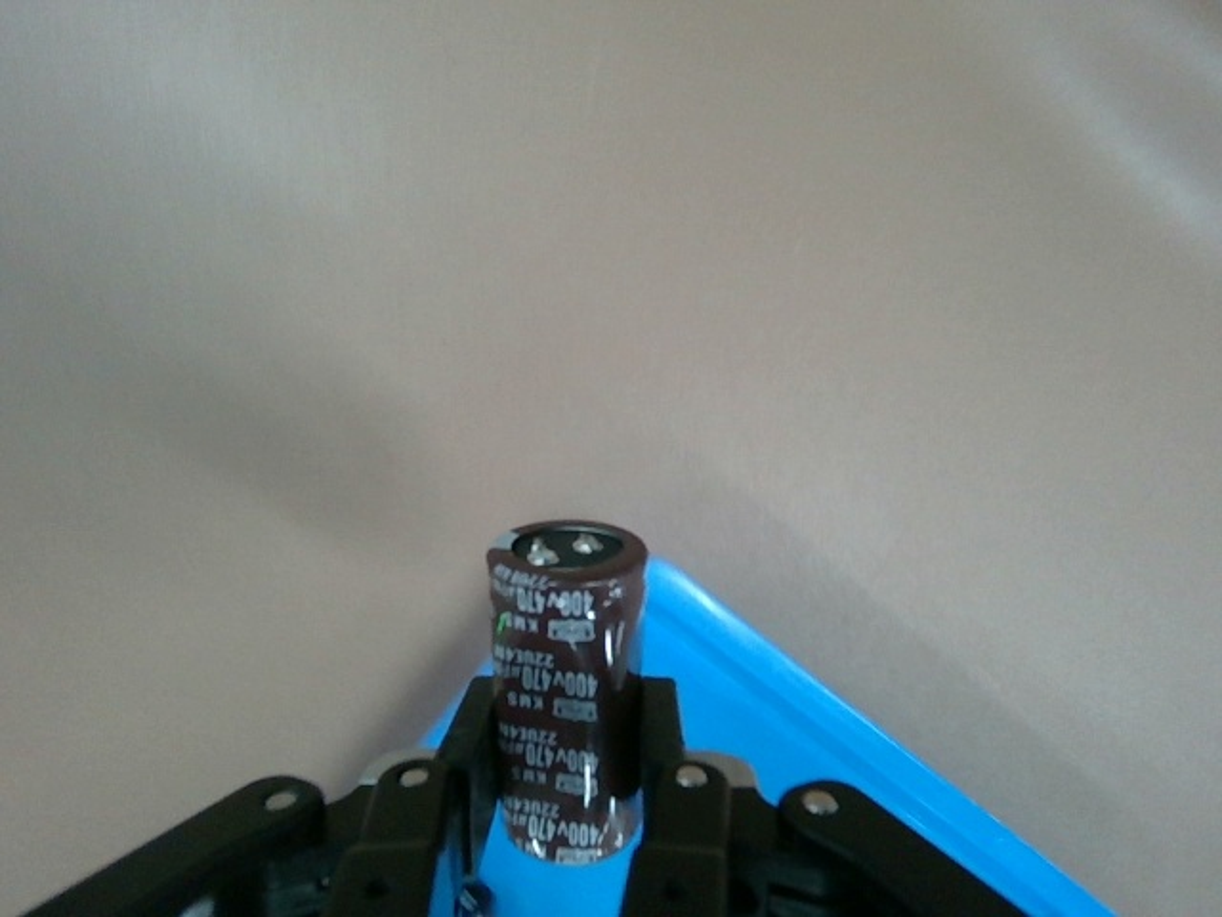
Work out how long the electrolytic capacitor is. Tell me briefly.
I'd put the electrolytic capacitor at 6.5 cm.

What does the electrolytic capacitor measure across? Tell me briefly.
That'd be about 2.7 cm.

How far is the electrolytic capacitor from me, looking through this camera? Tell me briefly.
It's roughly 13.3 cm from the lens.

